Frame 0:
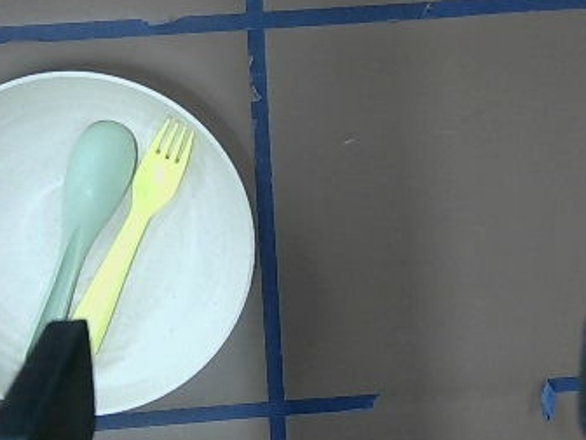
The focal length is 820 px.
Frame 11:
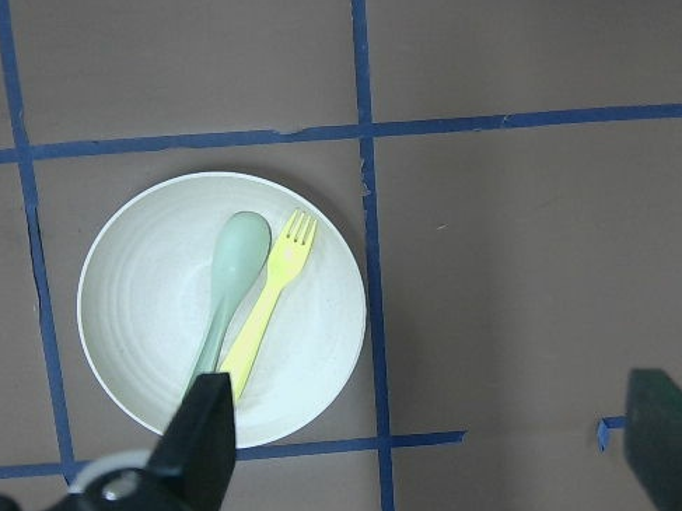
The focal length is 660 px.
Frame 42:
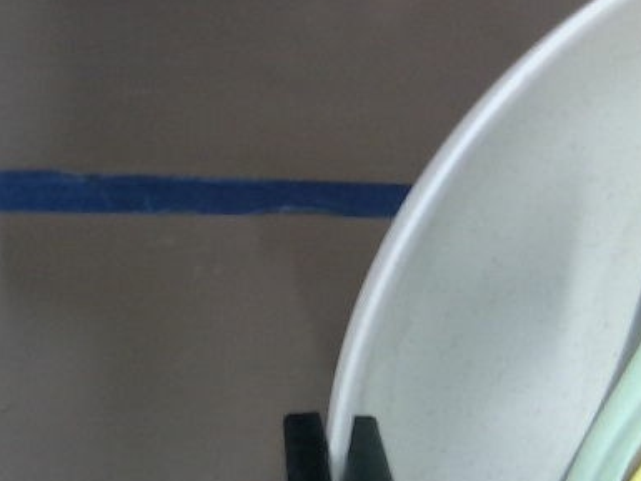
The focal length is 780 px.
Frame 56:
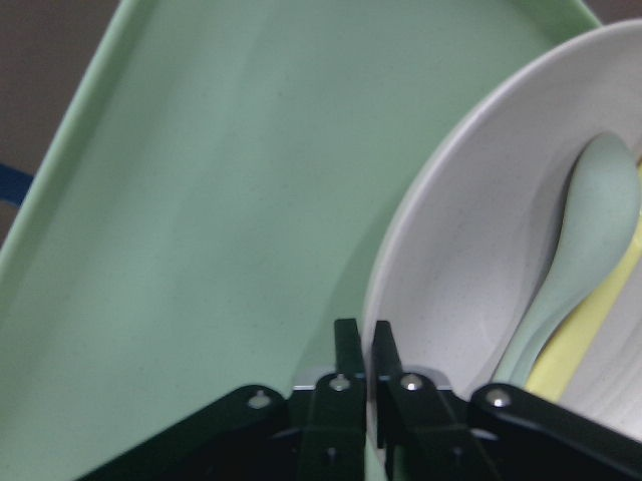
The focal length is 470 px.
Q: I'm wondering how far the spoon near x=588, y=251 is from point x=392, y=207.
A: 7.4 centimeters
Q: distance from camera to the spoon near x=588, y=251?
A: 17.3 centimeters
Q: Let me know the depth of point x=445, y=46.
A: 16.3 centimeters
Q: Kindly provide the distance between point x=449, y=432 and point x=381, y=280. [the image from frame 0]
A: 10.9 centimeters
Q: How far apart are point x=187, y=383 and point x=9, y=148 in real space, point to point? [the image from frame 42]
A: 7.9 centimeters
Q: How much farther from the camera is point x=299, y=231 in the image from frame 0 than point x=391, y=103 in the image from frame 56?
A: 32.9 centimeters
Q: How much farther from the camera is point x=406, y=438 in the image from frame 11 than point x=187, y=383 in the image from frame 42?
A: 29.1 centimeters
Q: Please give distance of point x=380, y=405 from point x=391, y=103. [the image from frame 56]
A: 9.8 centimeters
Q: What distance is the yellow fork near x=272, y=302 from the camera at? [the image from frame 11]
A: 47.2 centimeters
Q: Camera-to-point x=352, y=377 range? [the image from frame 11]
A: 49.8 centimeters
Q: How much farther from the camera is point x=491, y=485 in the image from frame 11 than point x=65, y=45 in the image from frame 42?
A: 33.1 centimeters
